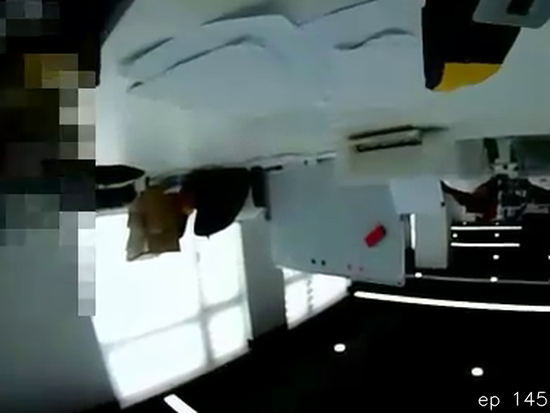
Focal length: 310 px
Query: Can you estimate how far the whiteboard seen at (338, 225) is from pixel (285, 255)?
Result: Approx. 0.45 m.
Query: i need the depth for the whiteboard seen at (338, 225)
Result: Approx. 1.54 m.
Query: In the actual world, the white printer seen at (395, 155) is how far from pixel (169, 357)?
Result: Approx. 2.89 m.
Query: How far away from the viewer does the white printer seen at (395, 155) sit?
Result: Approx. 0.94 m.
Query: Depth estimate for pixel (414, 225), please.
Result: Approx. 5.93 m.
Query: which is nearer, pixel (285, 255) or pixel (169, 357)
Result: Pixel (285, 255).
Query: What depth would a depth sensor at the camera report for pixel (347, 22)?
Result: Approx. 0.27 m.
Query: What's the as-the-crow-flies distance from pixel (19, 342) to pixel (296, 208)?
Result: Approx. 2.42 m.
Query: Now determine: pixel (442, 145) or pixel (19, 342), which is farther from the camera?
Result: Pixel (19, 342).
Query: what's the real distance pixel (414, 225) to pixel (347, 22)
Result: Approx. 6.37 m.
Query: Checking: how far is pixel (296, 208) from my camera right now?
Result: Approx. 1.76 m.
